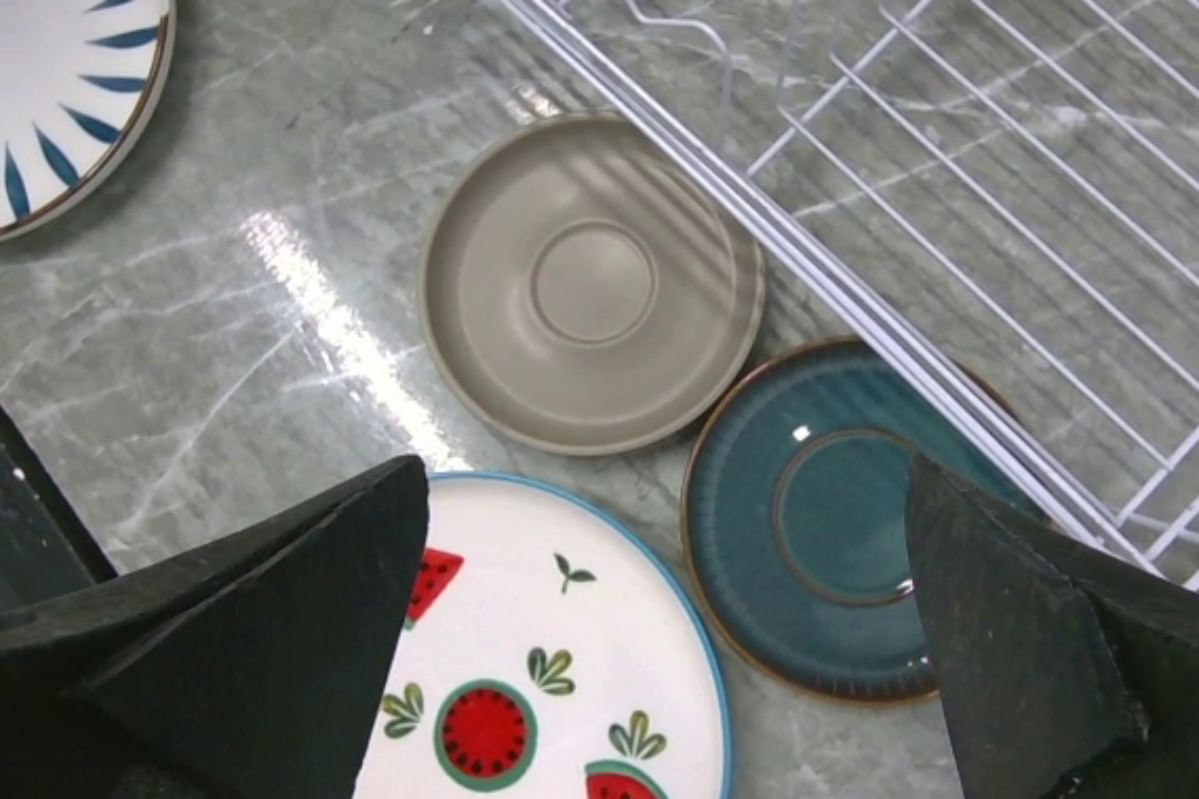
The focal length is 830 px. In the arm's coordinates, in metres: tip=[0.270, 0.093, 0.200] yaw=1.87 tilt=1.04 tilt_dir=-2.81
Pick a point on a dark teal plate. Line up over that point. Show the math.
Dark teal plate: pixel (797, 469)
Going straight down, the gripper lands at: (714, 494)
Error right in the image: about 0.033 m
Error up in the image: about 0.010 m
Image right, in the arm's axes = (cos(yaw), sin(yaw)) = (cos(1.87), sin(1.87)) = (-0.295, 0.956)
Image up, in the arm's axes = (-sin(yaw), cos(yaw)) = (-0.956, -0.295)
Move = error right * image right + error up * image up = 0.033 * (-0.295, 0.956) + 0.010 * (-0.956, -0.295) = (-0.019, 0.029) m
New position = tip + move = (0.270, 0.093) + (-0.019, 0.029) = (0.251, 0.122) m
Length of the move = sqrt((-0.019)^2 + 0.029^2) = 0.035 m
Lined up to begin with (within 0.02 m)? 0.035 >= 0.02, so no
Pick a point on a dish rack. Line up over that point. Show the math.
Dish rack: pixel (1027, 114)
Going straight down, the gripper lands at: (714, 494)
Error right in the image: about 0.134 m
Error up in the image: about 0.159 m
Image right, in the arm's axes = (cos(yaw), sin(yaw)) = (cos(1.87), sin(1.87)) = (-0.295, 0.956)
Image up, in the arm's axes = (-sin(yaw), cos(yaw)) = (-0.956, -0.295)
Move = error right * image right + error up * image up = 0.134 * (-0.295, 0.956) + 0.159 * (-0.956, -0.295) = (-0.192, 0.081) m
New position = tip + move = (0.270, 0.093) + (-0.192, 0.081) = (0.078, 0.174) m
Length of the move = sqrt((-0.192)^2 + 0.081^2) = 0.208 m
Lined up to begin with (within 0.02 m)? 0.208 >= 0.02, so no
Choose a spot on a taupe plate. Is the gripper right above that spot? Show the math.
Taupe plate: pixel (593, 296)
Going straight down, the gripper lands at: (714, 494)
Error right in the image: about -0.052 m
Error up in the image: about 0.083 m
Image right, in the arm's axes = (cos(yaw), sin(yaw)) = (cos(1.87), sin(1.87)) = (-0.295, 0.956)
Image up, in the arm's axes = (-sin(yaw), cos(yaw)) = (-0.956, -0.295)
Move = error right * image right + error up * image up = -0.052 * (-0.295, 0.956) + 0.083 * (-0.956, -0.295) = (-0.064, -0.074) m
New position = tip + move = (0.270, 0.093) + (-0.064, -0.074) = (0.206, 0.019) m
Length of the move = sqrt((-0.064)^2 + (-0.074)^2) = 0.098 m
Lined up (within 0.02 m)? 0.098 >= 0.02, so no
